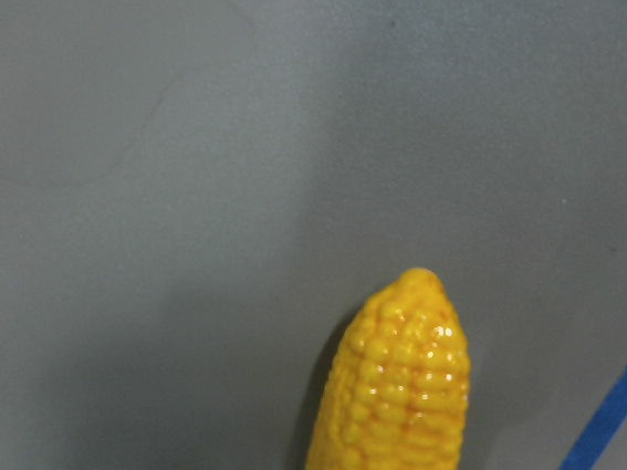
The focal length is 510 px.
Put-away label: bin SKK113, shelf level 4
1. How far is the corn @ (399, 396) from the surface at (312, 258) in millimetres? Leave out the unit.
50
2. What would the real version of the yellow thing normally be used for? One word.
Eating
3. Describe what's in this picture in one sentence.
A shiny yellow corn cob, probably a toy, sits on a plain grey surface with part of a blue stripe at the lower right.
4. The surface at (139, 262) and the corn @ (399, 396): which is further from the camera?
surface at (139, 262)
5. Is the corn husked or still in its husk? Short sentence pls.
The visible part has no husk, with the kernels exposed.
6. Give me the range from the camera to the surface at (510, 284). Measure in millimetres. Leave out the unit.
156
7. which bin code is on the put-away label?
Bin SKK113
